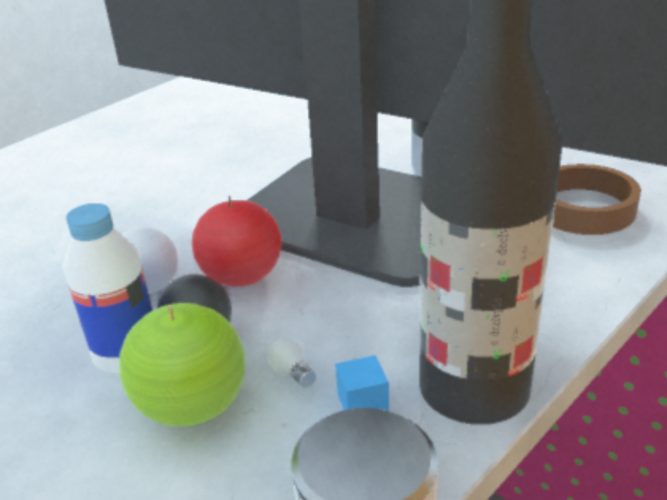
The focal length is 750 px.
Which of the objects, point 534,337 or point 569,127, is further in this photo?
point 569,127

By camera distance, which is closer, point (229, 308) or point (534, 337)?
point (534, 337)

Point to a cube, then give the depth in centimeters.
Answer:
(362,384), 49.1 centimeters

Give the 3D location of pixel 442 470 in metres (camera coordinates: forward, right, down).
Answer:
(0.463, 0.067, 0.137)

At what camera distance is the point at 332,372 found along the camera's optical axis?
1.788ft

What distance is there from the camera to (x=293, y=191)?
0.761m

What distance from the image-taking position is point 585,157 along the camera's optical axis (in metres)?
0.803

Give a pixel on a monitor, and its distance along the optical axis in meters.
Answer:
(397, 37), 0.608 meters

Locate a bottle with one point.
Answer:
(488, 192)

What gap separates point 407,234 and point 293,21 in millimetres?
209

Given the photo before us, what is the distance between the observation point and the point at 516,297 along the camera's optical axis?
0.441m

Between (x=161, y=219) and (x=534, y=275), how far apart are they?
16.72 inches

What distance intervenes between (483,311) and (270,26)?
355 mm

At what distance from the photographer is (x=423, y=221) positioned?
44.7 cm

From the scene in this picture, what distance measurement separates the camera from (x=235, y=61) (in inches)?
28.08

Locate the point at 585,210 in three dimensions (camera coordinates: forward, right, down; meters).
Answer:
(0.668, 0.218, -0.034)

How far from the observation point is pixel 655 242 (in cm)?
66.3

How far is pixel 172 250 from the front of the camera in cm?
62.6

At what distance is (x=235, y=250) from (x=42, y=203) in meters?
0.306
